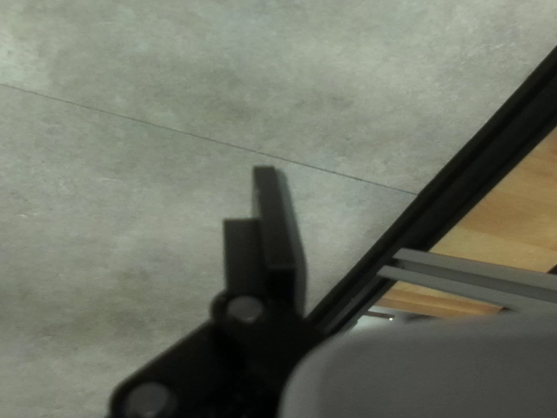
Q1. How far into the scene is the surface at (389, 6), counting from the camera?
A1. 280 mm

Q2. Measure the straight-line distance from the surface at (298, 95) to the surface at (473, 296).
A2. 138 mm

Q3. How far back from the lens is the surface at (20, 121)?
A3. 291 mm

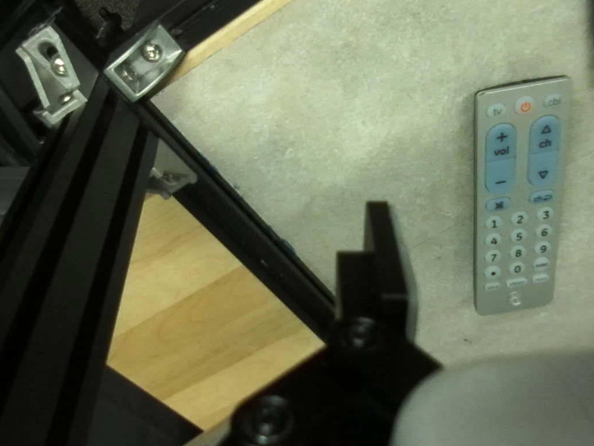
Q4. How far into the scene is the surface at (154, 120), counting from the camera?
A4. 302 mm

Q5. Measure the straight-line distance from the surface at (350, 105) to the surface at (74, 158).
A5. 144 mm

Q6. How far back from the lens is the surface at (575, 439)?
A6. 70 mm

